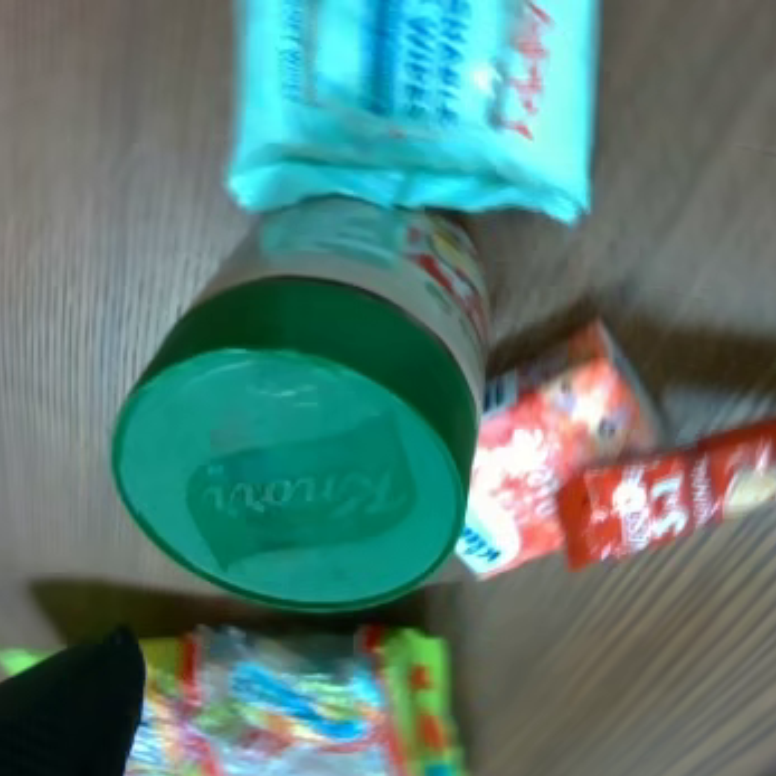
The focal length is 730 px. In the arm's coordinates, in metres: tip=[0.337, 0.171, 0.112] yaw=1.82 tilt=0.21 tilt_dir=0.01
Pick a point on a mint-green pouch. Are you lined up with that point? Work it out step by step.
Mint-green pouch: at (419, 99)
Spot straight below the gripper: (515, 259)
Offset right in the image ≈ -0.018 m
Offset up in the image ≈ 0.049 m
Image right, in the arm's axes = (cos(yaw), sin(yaw)) = (cos(1.82), sin(1.82)) = (-0.247, 0.969)
Image up, in the arm's axes = (-sin(yaw), cos(yaw)) = (-0.969, -0.247)
Move = offset right * image right + offset up * image up = -0.018 * (-0.247, 0.969) + 0.049 * (-0.969, -0.247) = (-0.043, -0.030) m
Goal = tip + move = (0.337, 0.171) + (-0.043, -0.030) = (0.294, 0.141) m
Length of the move = sqrt((-0.043)^2 + (-0.030)^2) = 0.052 m
Lined up (within 0.02 m)? 0.052 >= 0.02, so no
